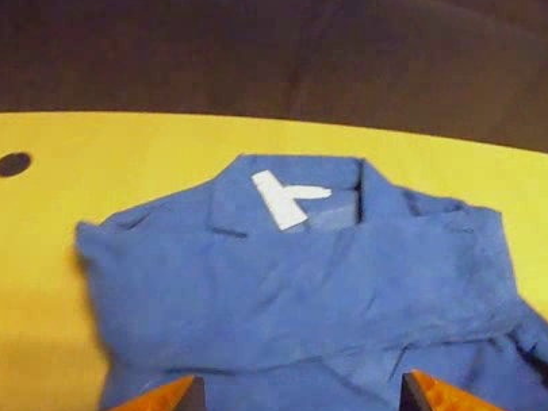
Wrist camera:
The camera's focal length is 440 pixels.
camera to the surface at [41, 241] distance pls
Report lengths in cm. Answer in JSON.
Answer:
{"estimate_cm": 38.8}
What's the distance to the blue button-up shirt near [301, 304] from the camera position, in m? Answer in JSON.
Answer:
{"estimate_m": 0.336}
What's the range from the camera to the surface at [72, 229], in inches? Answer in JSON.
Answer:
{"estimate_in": 15.9}
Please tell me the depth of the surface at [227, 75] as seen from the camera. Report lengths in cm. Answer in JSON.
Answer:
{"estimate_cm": 52.0}
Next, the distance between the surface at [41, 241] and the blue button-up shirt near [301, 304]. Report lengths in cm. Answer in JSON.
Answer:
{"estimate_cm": 26.5}
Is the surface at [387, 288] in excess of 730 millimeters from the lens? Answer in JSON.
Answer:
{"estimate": false}
